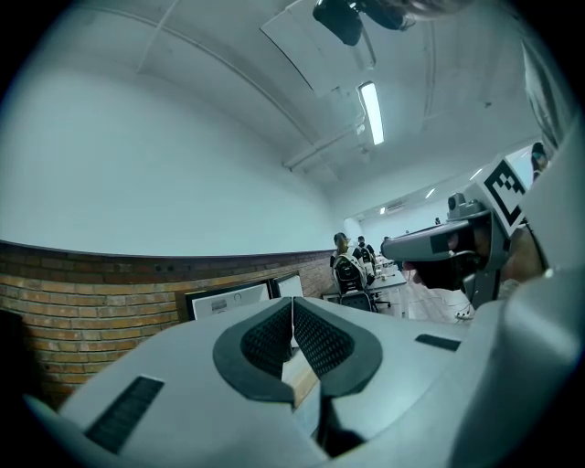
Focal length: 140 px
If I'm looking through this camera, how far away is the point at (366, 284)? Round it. About 4 ft from the camera.
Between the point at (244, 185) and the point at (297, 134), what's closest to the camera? I'd say the point at (244, 185).
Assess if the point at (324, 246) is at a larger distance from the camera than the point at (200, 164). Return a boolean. true
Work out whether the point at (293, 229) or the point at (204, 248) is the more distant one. The point at (293, 229) is farther.
